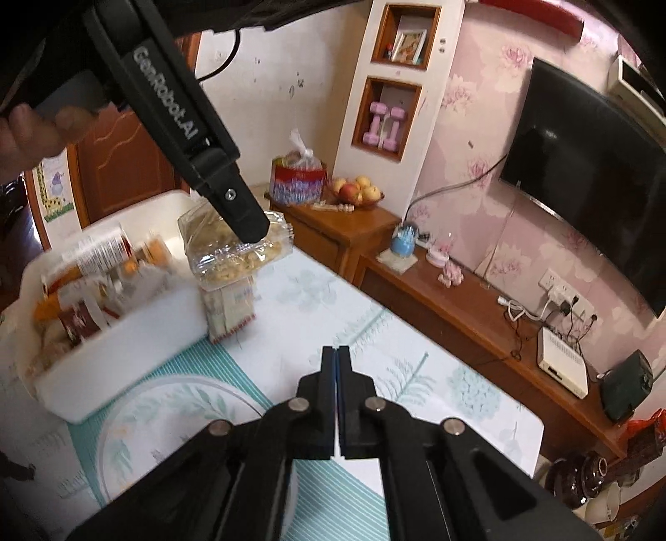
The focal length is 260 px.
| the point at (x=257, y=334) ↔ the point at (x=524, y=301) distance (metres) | 1.211 |
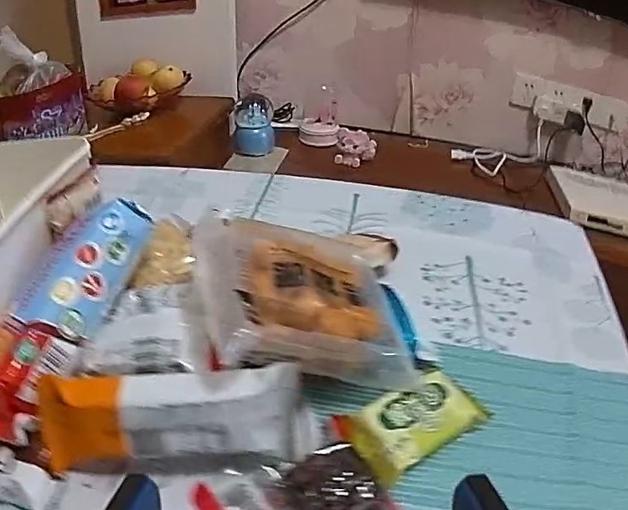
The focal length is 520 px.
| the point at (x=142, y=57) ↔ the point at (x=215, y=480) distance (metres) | 1.307 |
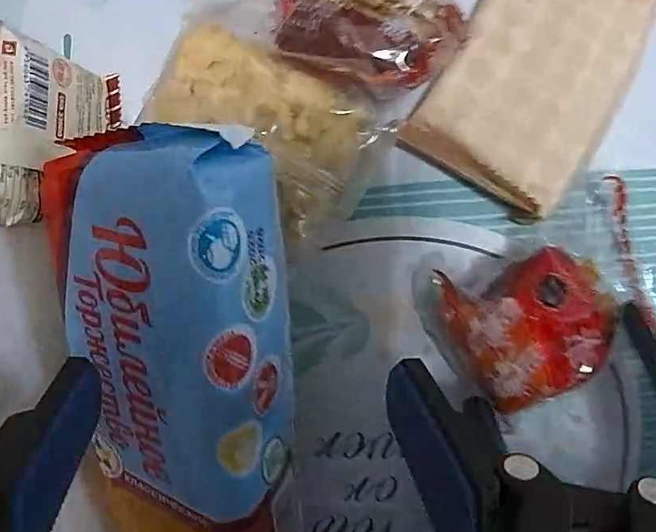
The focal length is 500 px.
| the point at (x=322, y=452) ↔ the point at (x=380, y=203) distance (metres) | 0.094 |
